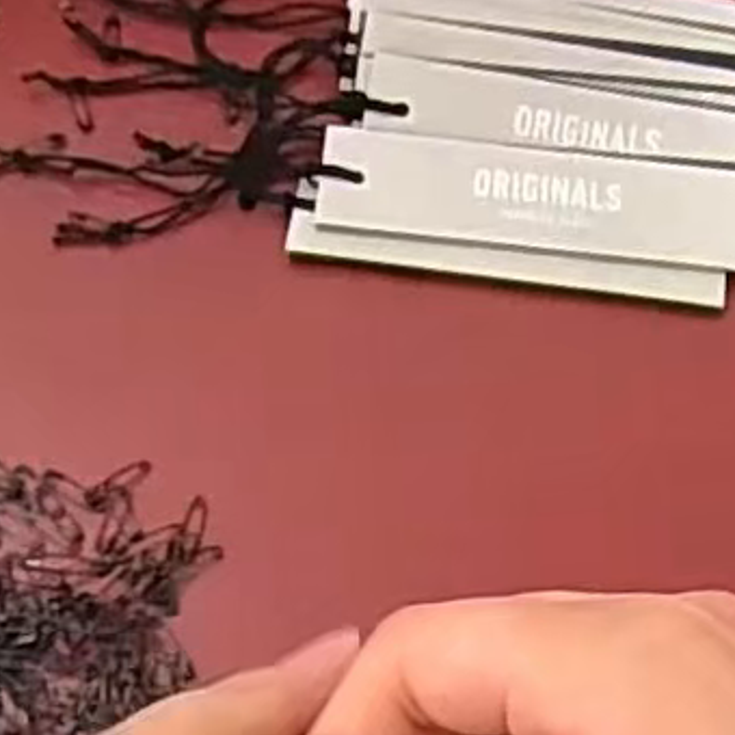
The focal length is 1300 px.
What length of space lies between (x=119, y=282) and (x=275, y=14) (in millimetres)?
109

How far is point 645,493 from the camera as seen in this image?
341 millimetres

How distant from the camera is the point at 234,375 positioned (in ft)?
1.194

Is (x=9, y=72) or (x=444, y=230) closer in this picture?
(x=444, y=230)

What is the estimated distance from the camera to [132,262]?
386 mm

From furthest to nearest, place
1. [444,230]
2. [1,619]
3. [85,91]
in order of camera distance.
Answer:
1. [85,91]
2. [444,230]
3. [1,619]

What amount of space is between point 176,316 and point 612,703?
0.233m

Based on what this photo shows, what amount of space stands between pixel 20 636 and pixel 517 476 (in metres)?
0.132

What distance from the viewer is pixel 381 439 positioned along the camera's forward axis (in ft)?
1.155

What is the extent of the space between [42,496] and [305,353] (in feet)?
0.261

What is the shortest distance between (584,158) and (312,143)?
8.0 centimetres

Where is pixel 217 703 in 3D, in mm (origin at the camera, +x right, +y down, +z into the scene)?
(-23, 51, 197)

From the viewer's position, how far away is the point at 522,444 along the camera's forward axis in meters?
0.349

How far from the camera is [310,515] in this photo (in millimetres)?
340

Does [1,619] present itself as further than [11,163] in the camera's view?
No

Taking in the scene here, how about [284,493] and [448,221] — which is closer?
[284,493]

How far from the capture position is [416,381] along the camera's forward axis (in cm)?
36.0

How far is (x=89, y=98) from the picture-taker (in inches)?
16.51

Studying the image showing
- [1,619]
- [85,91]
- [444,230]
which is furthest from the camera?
[85,91]

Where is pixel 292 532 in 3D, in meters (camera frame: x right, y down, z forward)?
(-0.019, 0.043, 0.338)

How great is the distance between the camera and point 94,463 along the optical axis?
35.2cm

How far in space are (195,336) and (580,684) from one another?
0.722ft

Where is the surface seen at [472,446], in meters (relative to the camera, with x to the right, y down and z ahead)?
(0.028, 0.021, 0.350)
